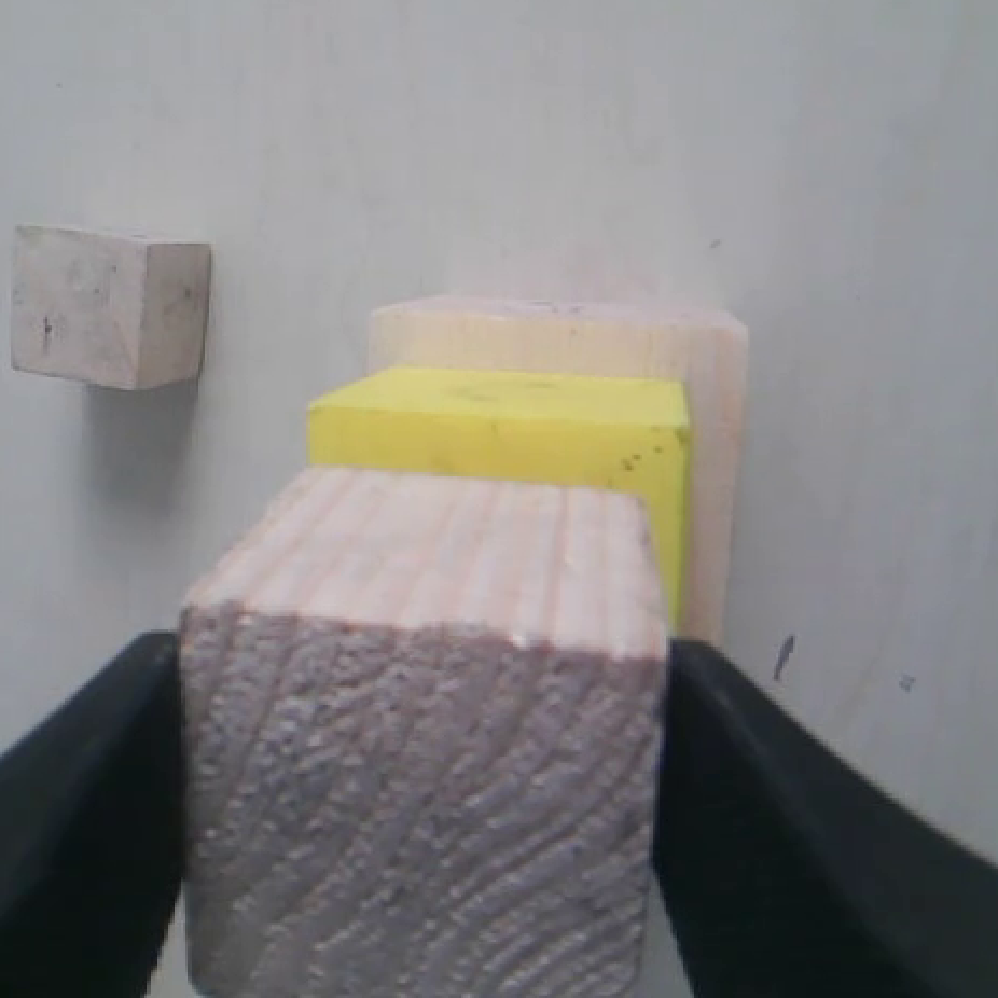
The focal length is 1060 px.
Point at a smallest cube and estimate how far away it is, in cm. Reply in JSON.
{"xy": [108, 307], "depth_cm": 28.2}
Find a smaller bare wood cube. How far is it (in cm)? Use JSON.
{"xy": [423, 718], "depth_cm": 9.9}
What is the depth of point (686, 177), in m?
0.283
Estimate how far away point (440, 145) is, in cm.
29.5
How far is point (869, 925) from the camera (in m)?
0.067
